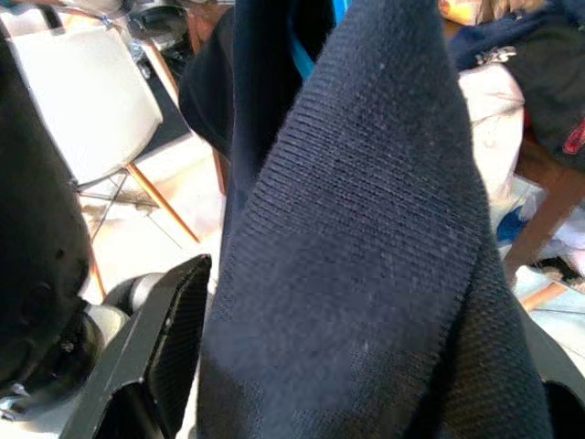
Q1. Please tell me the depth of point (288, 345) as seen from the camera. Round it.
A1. 6 centimeters.

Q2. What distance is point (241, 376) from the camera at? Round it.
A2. 7 centimeters.

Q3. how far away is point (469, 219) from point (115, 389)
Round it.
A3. 7 centimeters.

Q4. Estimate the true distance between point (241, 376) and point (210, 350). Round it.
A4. 1 centimeter.

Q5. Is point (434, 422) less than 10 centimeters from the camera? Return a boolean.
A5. True

